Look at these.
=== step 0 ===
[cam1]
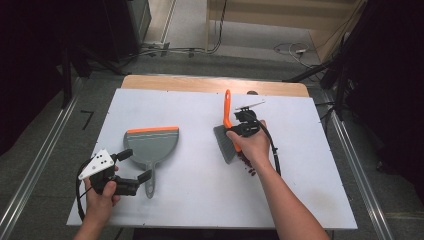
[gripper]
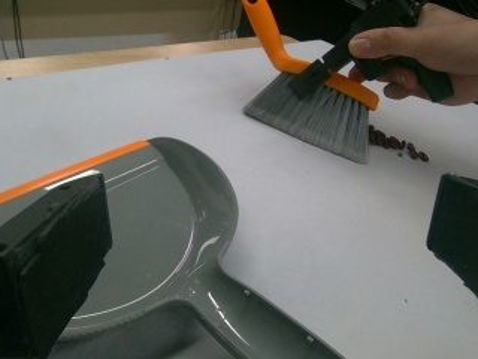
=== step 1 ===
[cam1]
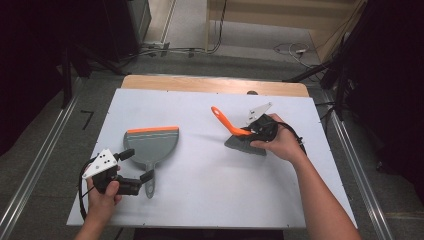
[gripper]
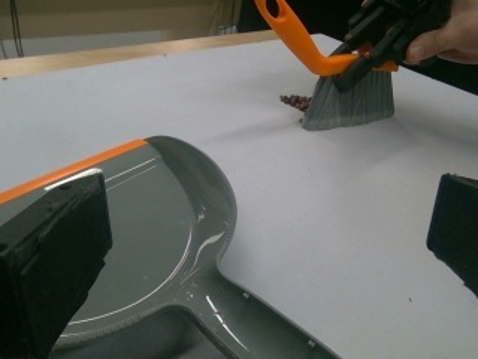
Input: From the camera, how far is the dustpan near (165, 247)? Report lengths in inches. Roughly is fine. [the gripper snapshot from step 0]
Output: Roughly 8 in
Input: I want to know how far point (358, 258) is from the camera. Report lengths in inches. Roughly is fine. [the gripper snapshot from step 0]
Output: Roughly 9 in
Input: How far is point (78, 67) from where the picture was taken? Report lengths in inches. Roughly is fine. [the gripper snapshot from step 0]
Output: Roughly 16 in
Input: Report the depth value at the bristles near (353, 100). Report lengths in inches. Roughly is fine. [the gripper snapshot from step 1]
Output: Roughly 15 in
